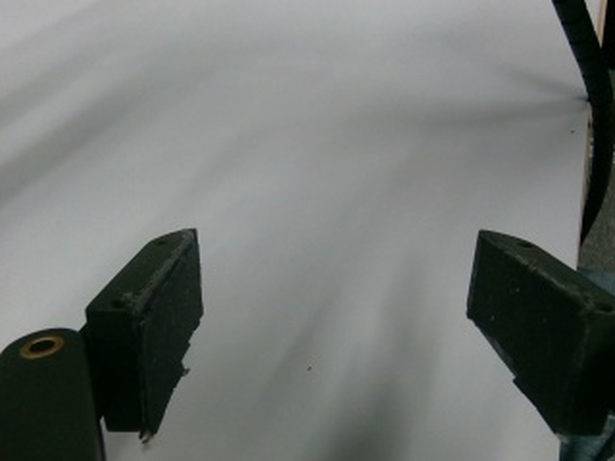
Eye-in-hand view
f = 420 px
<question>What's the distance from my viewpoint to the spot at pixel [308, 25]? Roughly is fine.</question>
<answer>0.28 m.</answer>
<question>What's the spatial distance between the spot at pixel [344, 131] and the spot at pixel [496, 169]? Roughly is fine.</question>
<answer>0.07 m.</answer>
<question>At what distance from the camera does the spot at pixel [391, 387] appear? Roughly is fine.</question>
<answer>0.13 m.</answer>
